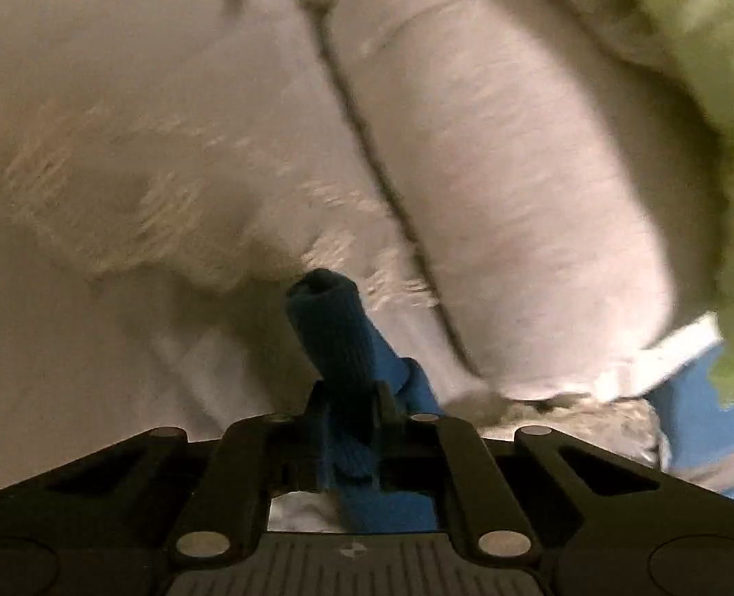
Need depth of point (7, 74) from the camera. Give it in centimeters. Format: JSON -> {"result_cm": 19.3}
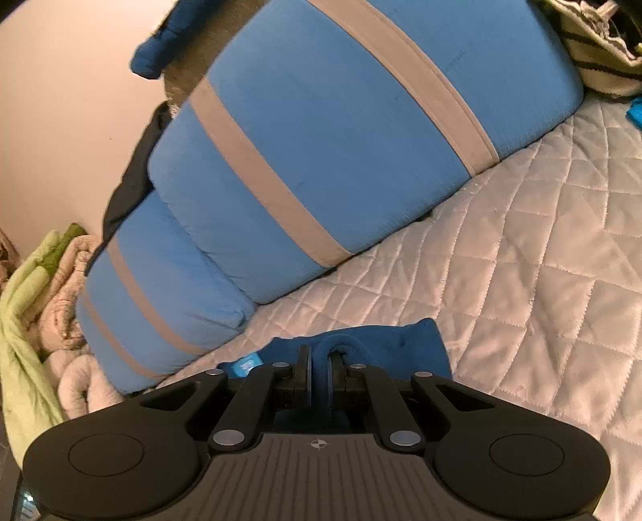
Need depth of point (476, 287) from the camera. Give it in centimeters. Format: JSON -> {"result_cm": 22.0}
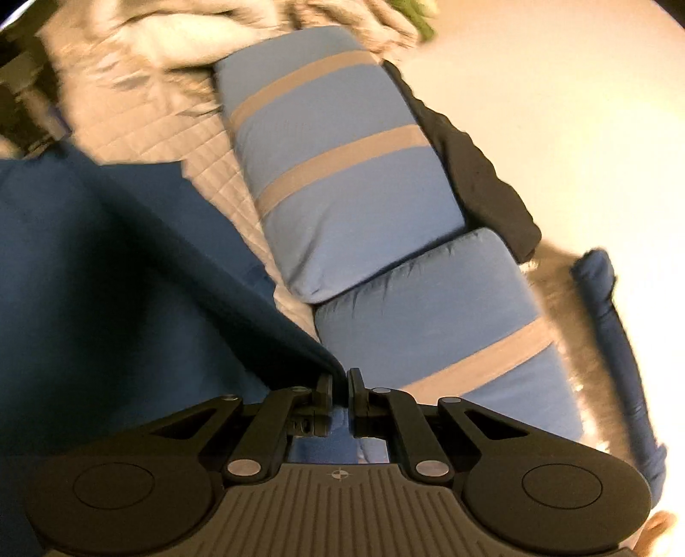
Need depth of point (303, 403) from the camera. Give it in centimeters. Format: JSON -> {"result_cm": 10.7}
